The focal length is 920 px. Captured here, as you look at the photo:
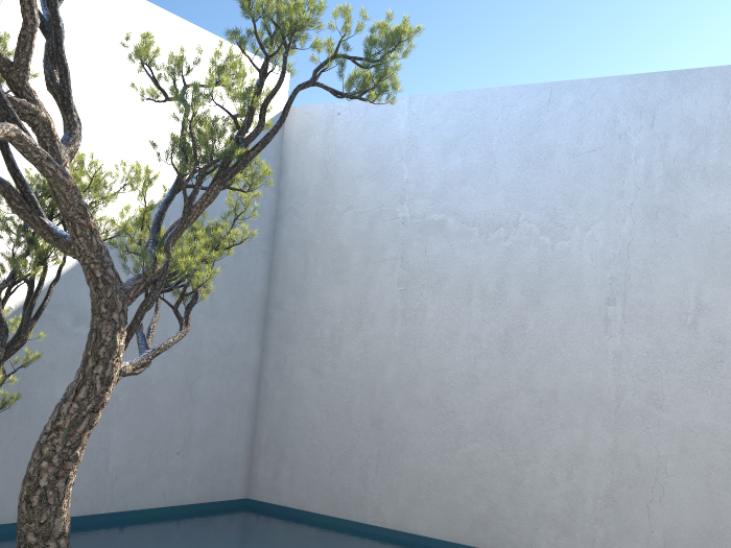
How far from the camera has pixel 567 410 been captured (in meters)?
5.13

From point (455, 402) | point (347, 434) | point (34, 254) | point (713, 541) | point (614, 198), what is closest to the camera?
point (34, 254)

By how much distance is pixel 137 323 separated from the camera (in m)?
3.18

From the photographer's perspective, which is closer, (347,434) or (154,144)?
(154,144)

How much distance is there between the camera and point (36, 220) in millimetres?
3225

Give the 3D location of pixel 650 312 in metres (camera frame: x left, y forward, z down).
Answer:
(-1.53, 4.95, 0.21)

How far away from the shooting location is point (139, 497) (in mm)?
5525

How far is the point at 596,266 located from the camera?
5.15 m

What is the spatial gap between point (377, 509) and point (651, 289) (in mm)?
2165

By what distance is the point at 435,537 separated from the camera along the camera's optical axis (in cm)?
548

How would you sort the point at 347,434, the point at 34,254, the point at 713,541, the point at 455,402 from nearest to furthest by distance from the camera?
the point at 34,254 < the point at 713,541 < the point at 455,402 < the point at 347,434

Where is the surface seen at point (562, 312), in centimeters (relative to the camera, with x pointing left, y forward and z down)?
(-112, 523, 22)

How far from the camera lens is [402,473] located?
5667mm

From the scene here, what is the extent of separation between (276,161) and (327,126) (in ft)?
1.47

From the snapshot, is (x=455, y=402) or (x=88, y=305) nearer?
(x=88, y=305)

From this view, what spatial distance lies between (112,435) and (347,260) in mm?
1868

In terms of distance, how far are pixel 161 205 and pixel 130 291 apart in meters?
0.44

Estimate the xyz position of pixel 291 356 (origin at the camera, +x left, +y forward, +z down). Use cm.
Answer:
(50, 627, 56)

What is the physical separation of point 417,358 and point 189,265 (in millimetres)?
2652

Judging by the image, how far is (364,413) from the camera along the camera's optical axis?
232 inches

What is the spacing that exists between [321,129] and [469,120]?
115 cm

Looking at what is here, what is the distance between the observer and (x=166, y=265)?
3229 millimetres

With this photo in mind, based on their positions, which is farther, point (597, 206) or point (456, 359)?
point (456, 359)
